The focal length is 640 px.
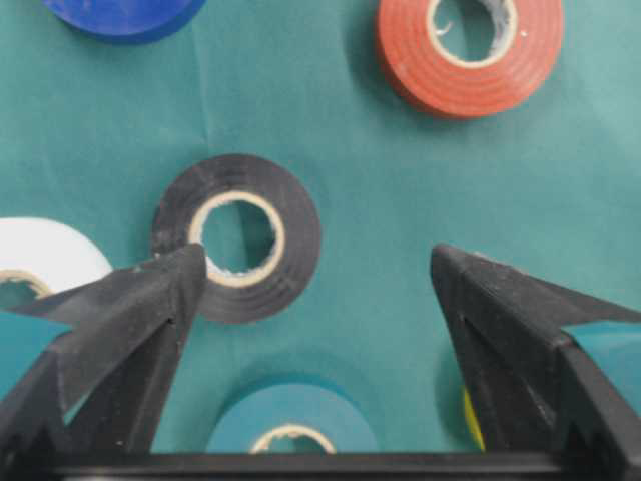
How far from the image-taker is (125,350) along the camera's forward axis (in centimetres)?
11.6

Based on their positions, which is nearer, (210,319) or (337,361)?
(210,319)

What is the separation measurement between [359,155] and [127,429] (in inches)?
6.94

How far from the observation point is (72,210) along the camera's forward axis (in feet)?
0.879

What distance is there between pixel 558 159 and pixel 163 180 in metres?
0.172

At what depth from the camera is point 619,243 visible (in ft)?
0.934

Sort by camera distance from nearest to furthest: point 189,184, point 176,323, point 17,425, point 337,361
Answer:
point 17,425 → point 176,323 → point 189,184 → point 337,361

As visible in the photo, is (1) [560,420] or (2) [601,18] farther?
(2) [601,18]

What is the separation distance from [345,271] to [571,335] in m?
0.180

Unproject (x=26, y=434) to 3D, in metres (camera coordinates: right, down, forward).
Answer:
(-0.040, 0.028, 0.090)

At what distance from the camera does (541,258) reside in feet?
0.927

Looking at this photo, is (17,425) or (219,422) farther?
(219,422)

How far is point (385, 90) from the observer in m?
0.276

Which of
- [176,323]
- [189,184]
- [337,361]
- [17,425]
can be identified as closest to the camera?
[17,425]

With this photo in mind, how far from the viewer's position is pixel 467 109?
0.260 metres

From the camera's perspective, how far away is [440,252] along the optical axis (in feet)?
0.517

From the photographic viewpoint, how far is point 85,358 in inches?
3.90

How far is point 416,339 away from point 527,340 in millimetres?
176

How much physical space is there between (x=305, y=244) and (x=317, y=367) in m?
0.058

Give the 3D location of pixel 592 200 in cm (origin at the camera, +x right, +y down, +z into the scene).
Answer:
(12.5, -1.5, 28.3)

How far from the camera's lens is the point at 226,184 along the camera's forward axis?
255 millimetres

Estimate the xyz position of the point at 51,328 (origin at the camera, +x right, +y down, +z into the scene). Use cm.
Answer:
(-4.2, 1.5, 10.3)

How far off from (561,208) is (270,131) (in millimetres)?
133
